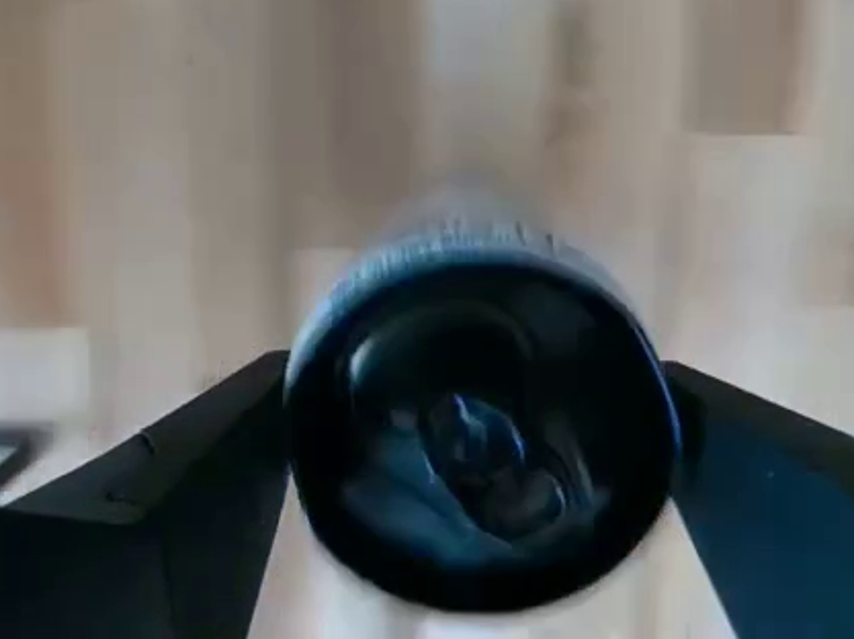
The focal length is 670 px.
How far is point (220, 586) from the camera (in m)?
0.075
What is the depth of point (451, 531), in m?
0.094
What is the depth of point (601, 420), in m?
0.089
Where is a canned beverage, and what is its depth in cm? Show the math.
Location: (484, 420)
Endpoints: (330, 295), (630, 552)
Apparent span = √((630 − 330)² + (552 − 295)²) = 395 px
Actual span ≈ 5.6 cm
Distance from the camera = focal length × actual span ÷ apparent span = 670 × 5.6 ÷ 395 = 9.5 cm
